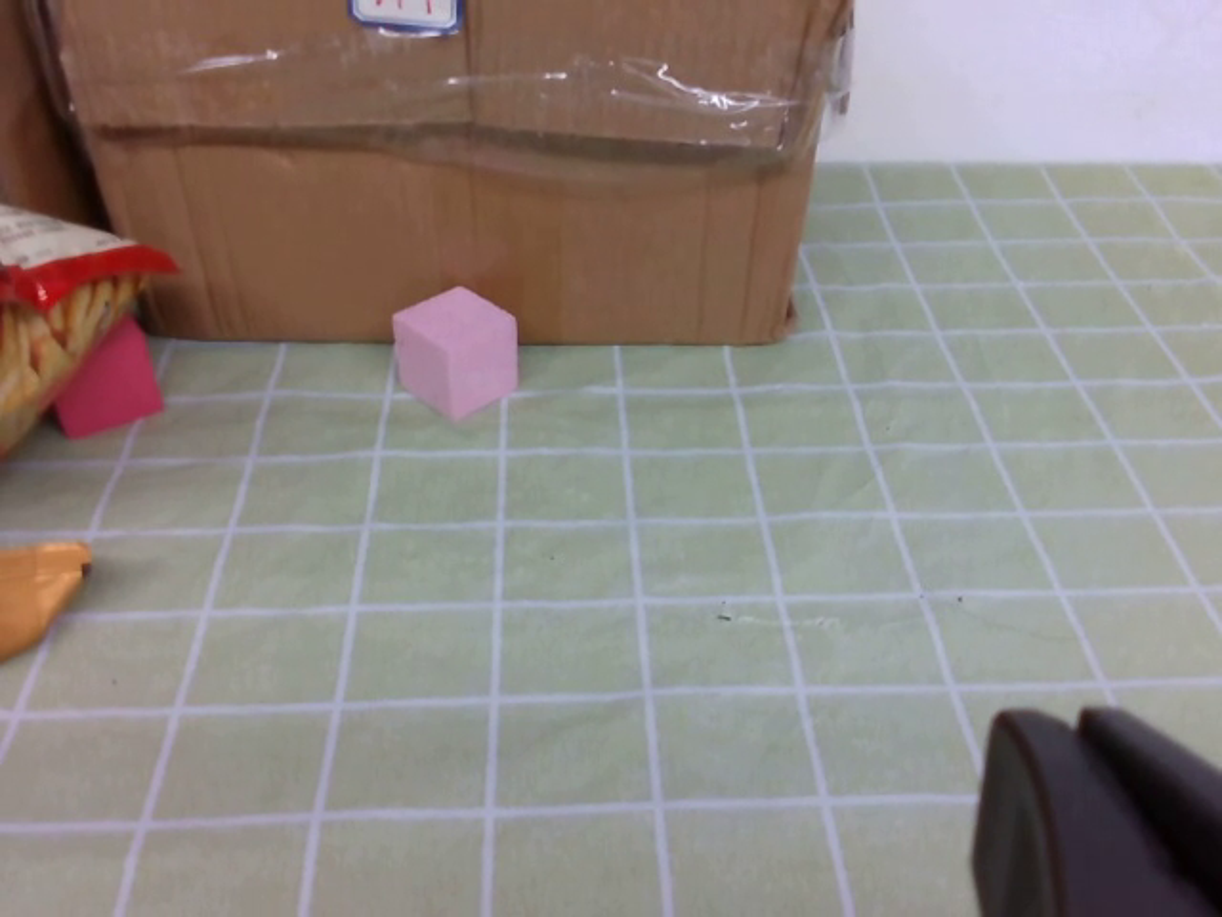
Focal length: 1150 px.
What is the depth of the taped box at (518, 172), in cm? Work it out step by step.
Real span ≈ 27.9 cm
Endpoints: (94, 172), (812, 172)
Apparent span = 812 - 94 = 718 px
Distance = focal length × real span / apparent span = 1150 × 27.9 / 718 = 44.7 cm
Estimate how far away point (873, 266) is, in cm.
57.1
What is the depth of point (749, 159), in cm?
44.9
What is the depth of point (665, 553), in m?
0.420
